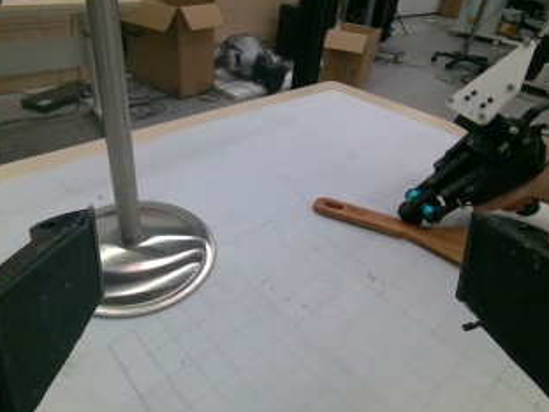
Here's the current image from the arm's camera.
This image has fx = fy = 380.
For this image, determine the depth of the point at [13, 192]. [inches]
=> Approx. 15.1 inches.
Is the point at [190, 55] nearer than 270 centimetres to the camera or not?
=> Yes.
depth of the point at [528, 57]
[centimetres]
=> Approx. 34.3 centimetres.
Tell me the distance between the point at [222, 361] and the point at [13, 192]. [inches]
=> Approx. 11.7 inches.
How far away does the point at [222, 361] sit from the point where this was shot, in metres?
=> Approx. 0.261 metres.
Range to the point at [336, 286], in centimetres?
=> Approx. 33.3 centimetres.
